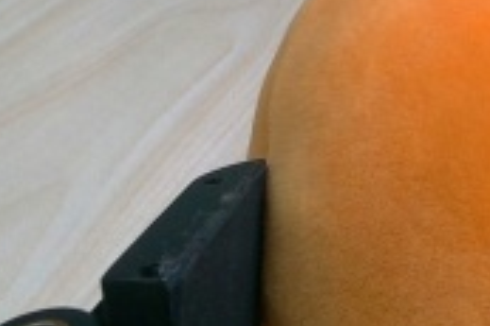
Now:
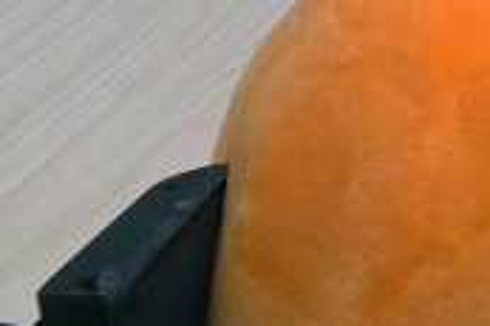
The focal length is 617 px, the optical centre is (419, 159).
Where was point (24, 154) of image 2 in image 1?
[11, 13]
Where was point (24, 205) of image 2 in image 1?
[11, 63]
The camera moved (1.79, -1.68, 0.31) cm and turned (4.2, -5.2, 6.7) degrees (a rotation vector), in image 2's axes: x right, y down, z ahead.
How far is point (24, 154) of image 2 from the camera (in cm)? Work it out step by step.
In image 1: (11, 13)
Lens distortion: too large to triangulate
Depth by eye ≈ 21.5 cm
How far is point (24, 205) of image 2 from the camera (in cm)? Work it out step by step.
In image 1: (11, 63)
Lens distortion: small
Corrected for the turn = (11, 63) rotated by (-4.2, 5.2, -6.7) degrees = (84, 155)
Parallax in x = 84 - 24 = 60 px
Pixels from centre = 84 - 419 = -335 px
Depth = (focal length × move right - pixels from centre × move ahead) / parallax = (617 × 1.79 - (-335) × 0.31) / 60 = (1104.43 - (-103.85)) / 60 = 1208.28 / 60 = 20.1 cm
